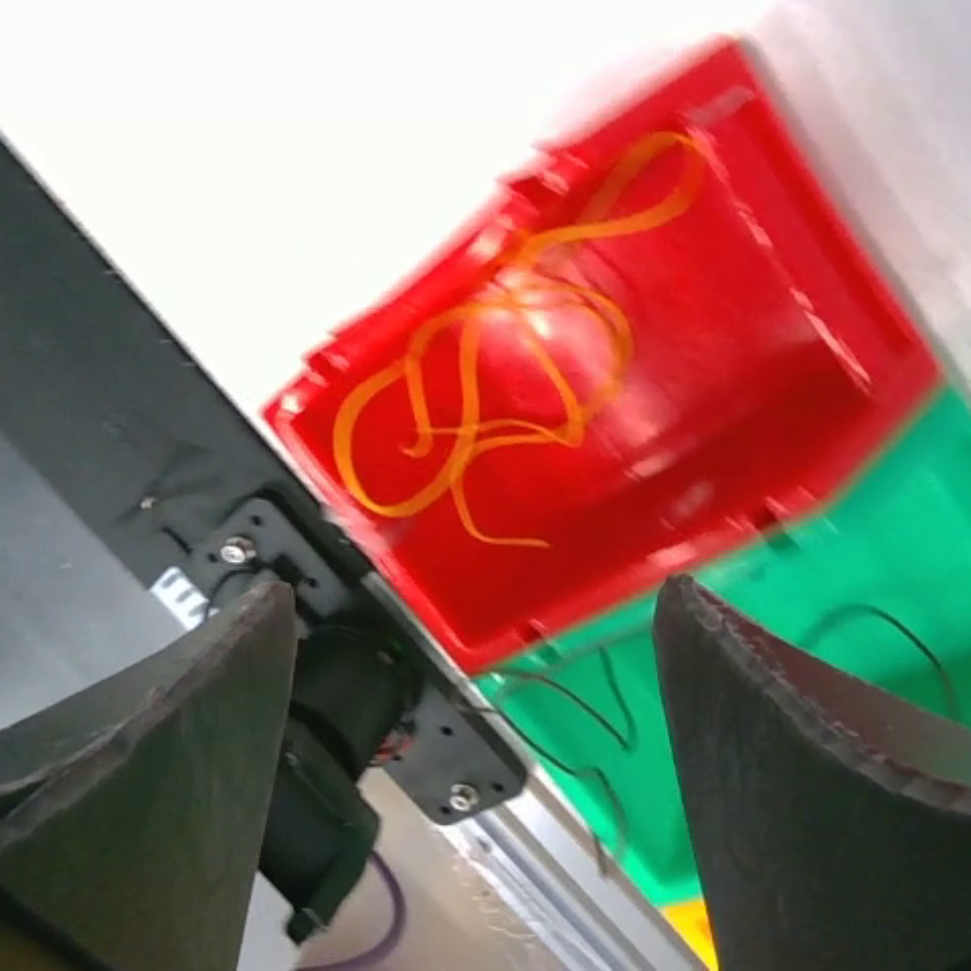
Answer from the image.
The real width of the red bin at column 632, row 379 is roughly 119 millimetres.
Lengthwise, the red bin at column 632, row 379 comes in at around 182 millimetres.
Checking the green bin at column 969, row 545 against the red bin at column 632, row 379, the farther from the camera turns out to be the red bin.
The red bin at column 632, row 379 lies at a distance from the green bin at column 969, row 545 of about 124 millimetres.
